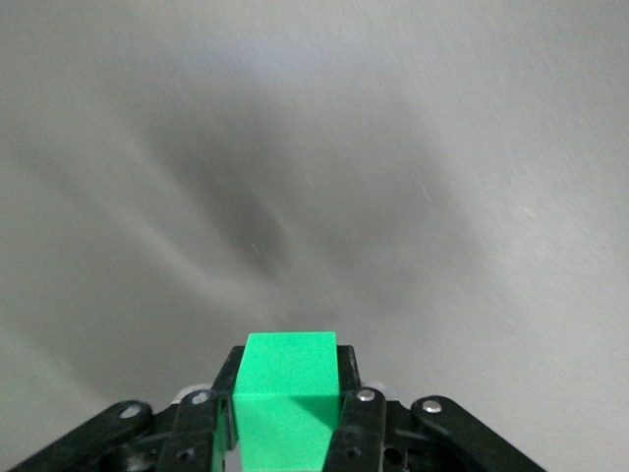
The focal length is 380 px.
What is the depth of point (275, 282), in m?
0.207
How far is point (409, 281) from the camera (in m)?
0.202
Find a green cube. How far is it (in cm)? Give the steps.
Location: (287, 392)
Endpoints: (234, 402), (339, 402)
Size in pixels = 339 − 234 = 105 px
True size ≈ 3.3 cm
Depth = focal length × true size ÷ size in pixels = 380 × 3.3 ÷ 105 = 11.9 cm
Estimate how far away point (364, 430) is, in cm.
9.4
